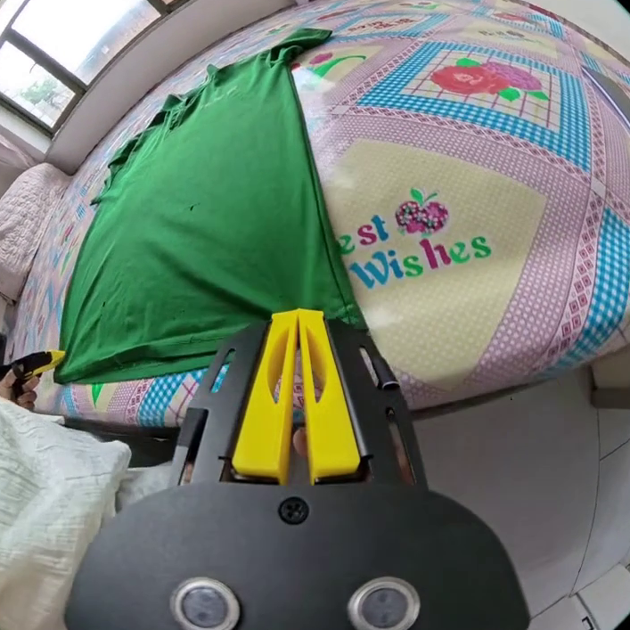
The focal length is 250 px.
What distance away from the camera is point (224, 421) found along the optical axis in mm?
67

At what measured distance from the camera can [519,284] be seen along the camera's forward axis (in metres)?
0.139

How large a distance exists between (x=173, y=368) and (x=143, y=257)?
177 mm

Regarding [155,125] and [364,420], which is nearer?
[364,420]

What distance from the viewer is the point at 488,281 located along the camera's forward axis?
149mm

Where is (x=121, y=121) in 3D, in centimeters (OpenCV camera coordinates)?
(-136.9, -140.6, 114.7)

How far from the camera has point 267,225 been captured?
220 mm

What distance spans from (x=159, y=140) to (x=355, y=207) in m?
0.588

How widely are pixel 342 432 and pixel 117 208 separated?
60.4 cm

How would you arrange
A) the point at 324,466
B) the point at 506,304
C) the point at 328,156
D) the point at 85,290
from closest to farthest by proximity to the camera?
the point at 324,466 → the point at 506,304 → the point at 328,156 → the point at 85,290

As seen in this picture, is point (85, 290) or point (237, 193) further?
point (85, 290)

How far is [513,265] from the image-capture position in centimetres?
14.4

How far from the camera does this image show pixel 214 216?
25.2 centimetres

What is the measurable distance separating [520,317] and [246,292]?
0.688 feet

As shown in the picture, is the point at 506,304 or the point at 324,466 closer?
the point at 324,466

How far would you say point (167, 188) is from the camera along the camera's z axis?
32.5 centimetres

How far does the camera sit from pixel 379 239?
183 millimetres

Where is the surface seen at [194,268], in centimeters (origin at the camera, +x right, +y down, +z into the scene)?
(-12.5, -4.9, 24.2)

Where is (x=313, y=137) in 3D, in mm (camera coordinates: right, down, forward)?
(0, -192, 234)

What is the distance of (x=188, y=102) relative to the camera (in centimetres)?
47.3

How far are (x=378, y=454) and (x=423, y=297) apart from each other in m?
0.128

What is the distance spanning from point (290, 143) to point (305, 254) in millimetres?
148

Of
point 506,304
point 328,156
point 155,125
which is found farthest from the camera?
point 155,125
